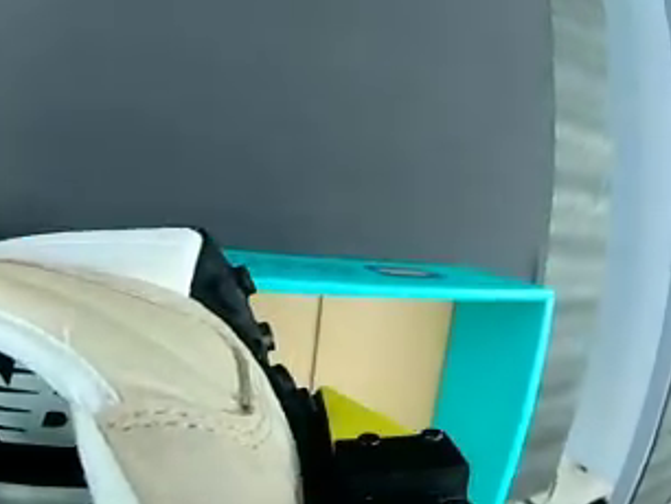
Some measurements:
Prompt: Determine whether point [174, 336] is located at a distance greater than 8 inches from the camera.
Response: no

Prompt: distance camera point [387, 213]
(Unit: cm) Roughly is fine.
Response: 44 centimeters, roughly.

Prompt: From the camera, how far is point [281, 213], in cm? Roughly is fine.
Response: It's roughly 41 centimeters from the lens.

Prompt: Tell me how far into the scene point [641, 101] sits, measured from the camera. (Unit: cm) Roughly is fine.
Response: The camera is 77 centimeters from point [641, 101].

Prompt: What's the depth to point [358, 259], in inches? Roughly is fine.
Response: 17 inches, roughly.

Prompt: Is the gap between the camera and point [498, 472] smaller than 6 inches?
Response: no

